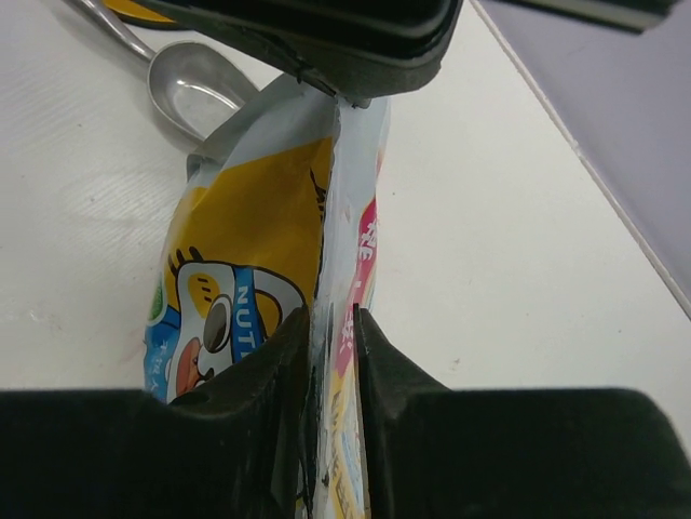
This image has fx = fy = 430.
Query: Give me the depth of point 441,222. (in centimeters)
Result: 48.8 cm from the camera.
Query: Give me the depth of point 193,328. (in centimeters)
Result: 20.8 cm from the camera.
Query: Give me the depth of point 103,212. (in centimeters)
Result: 36.0 cm from the camera.
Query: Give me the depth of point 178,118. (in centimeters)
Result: 39.0 cm from the camera.
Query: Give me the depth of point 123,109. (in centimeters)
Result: 37.6 cm from the camera.
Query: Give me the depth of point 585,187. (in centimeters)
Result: 58.8 cm from the camera.
